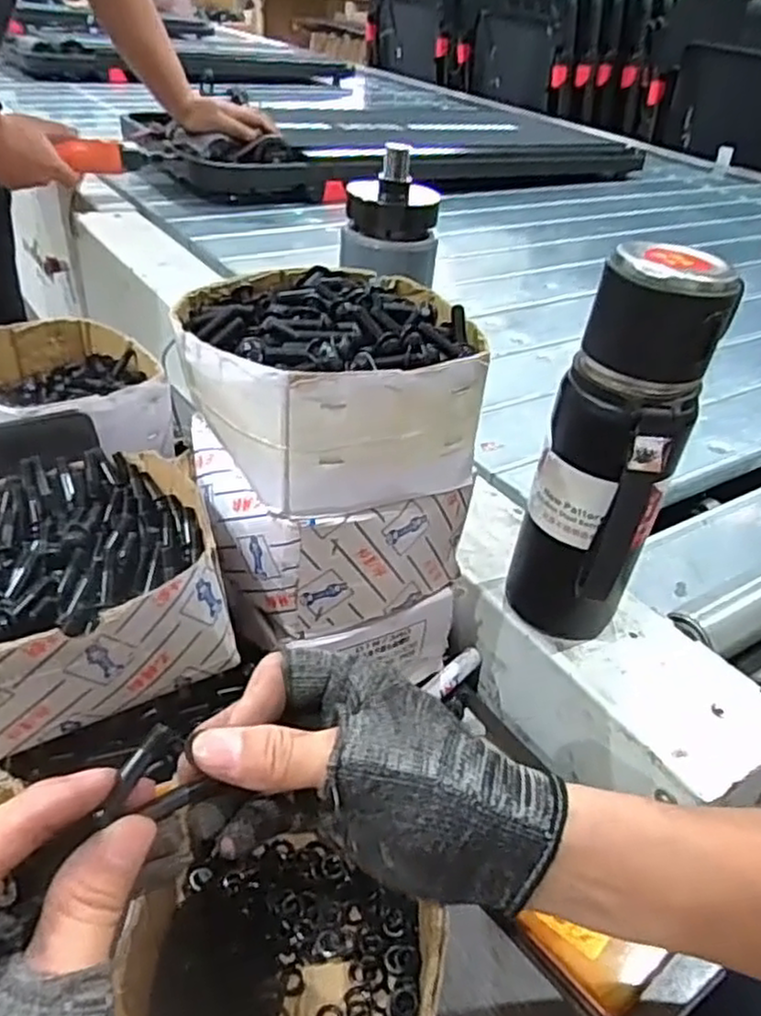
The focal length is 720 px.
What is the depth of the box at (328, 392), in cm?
41.2
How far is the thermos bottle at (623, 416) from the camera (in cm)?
41.8
